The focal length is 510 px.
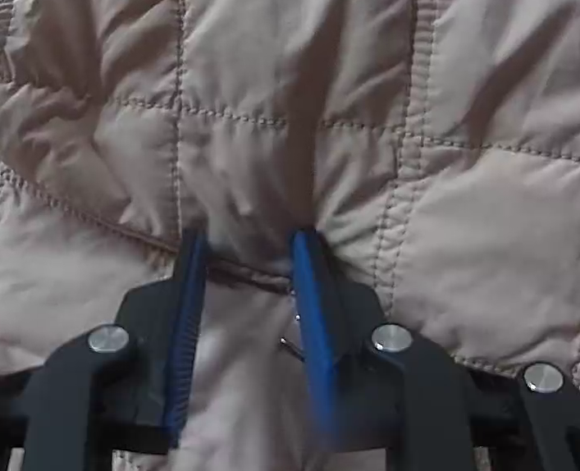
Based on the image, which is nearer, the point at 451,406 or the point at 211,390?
the point at 451,406

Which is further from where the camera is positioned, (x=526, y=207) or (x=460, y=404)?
(x=526, y=207)

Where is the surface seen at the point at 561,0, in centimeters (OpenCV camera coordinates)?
(6.3, -4.9, 9.3)

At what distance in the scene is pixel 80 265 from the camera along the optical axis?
13.2cm

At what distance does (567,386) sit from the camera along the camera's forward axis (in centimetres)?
7.2

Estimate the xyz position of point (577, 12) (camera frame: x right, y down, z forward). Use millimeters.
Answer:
(67, -46, 93)

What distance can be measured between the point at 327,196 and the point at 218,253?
3.2 centimetres

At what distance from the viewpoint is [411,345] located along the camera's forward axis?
0.083 metres

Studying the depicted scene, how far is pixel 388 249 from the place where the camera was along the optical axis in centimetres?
11.0

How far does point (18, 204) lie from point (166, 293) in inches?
2.85

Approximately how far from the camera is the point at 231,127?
114mm

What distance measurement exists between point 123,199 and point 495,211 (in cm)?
9.1

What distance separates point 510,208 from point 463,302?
2.2cm

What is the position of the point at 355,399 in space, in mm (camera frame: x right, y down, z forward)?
(11, 26, 78)

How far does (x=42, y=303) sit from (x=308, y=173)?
83 millimetres

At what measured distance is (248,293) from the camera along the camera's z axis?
127mm

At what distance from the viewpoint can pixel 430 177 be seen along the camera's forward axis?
0.108m

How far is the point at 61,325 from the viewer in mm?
130

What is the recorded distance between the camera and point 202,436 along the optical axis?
124 mm

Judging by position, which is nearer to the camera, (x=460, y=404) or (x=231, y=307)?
(x=460, y=404)
